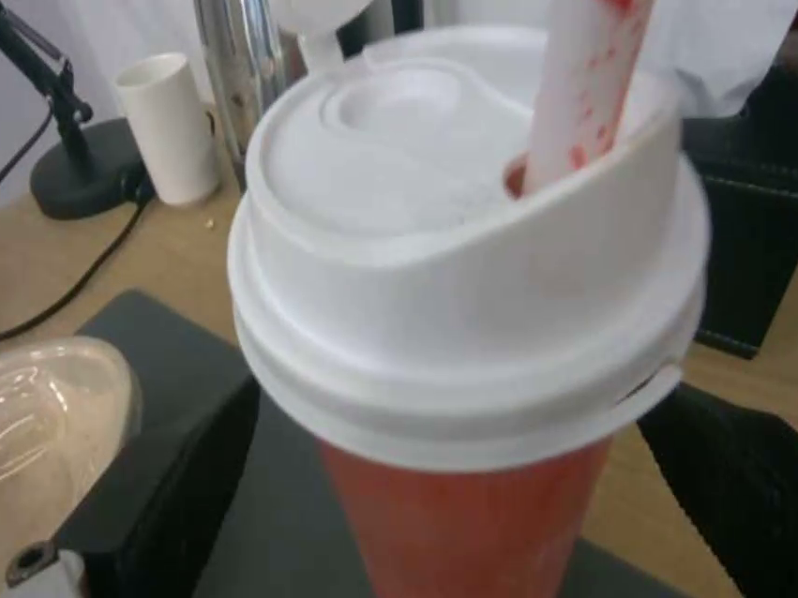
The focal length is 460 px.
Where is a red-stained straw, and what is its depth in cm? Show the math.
Pixel: (577, 87)
Endpoints: (539, 89), (624, 106)
Size in pixels = √((624 − 539)² + (106 − 89)²) = 87 px
Actual size ≈ 1.0 cm
Distance = focal length × actual size ÷ size in pixels = 460 × 1.0 ÷ 87 = 5.3 cm
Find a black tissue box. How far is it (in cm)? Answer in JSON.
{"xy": [751, 226], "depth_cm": 25.3}
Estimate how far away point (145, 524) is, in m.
0.07
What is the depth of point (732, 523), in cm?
8.8
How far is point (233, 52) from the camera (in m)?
0.38
